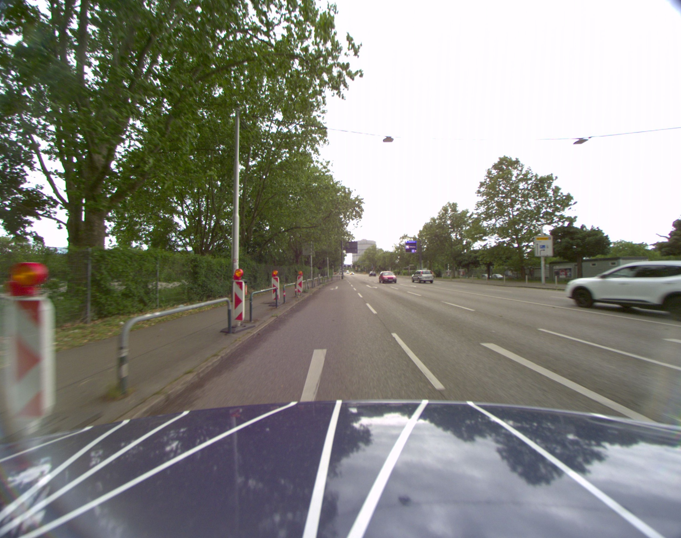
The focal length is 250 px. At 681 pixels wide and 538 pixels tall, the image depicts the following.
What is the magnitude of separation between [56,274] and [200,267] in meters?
6.06

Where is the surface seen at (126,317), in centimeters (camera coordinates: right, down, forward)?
(-658, 150, 781)

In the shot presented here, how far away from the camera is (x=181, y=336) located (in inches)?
249

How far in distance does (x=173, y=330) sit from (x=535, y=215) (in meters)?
31.7

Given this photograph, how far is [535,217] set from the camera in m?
27.8

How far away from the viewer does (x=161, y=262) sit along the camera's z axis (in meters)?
9.48

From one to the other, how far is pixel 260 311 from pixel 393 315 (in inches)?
207

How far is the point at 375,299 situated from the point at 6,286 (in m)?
12.7

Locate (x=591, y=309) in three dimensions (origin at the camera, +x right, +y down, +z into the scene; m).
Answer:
(9.61, 1.54, 9.72)

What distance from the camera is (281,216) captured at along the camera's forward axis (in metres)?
21.4

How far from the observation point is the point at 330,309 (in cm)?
1155

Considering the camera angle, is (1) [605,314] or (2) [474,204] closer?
(1) [605,314]

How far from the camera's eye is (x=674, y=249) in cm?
1579

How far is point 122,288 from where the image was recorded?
305 inches

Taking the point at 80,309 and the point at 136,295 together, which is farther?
the point at 136,295

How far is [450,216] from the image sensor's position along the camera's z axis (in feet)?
147

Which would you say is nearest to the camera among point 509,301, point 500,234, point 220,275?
point 509,301

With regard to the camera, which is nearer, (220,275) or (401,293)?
(220,275)

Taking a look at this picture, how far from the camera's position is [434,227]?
158 feet

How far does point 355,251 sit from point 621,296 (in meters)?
44.4

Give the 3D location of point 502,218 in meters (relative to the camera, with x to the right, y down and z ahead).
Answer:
(18.23, -5.59, 28.72)

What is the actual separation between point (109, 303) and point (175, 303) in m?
4.33

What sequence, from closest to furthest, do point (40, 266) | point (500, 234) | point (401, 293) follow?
point (40, 266)
point (401, 293)
point (500, 234)
